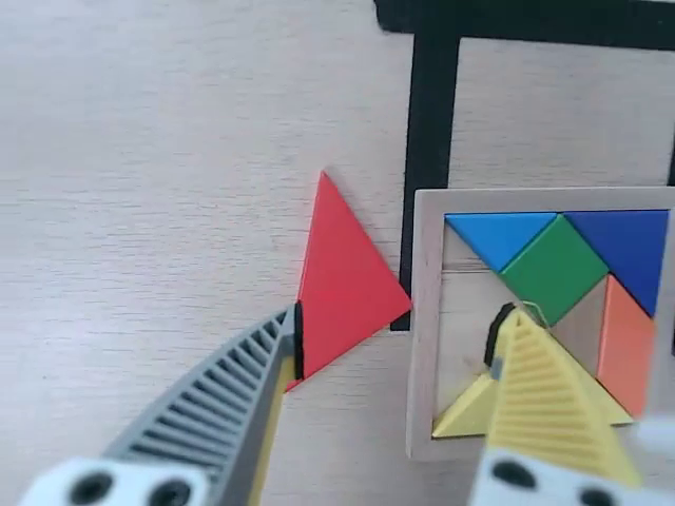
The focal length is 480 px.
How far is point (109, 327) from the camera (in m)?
0.201
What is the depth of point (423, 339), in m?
0.209
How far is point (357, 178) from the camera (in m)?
0.197
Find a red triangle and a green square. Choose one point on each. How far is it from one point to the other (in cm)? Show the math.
Red triangle: pixel (352, 295), depth ≈ 20.4 cm
Green square: pixel (556, 268), depth ≈ 20.4 cm
Gap across the image ≈ 8.7 cm
Depth gap = 20.4 − 20.4 = 0.0 cm
Distance = √(gap across the image² + depth gap²) = √(8.7² + 0.0²) = 8.7 cm
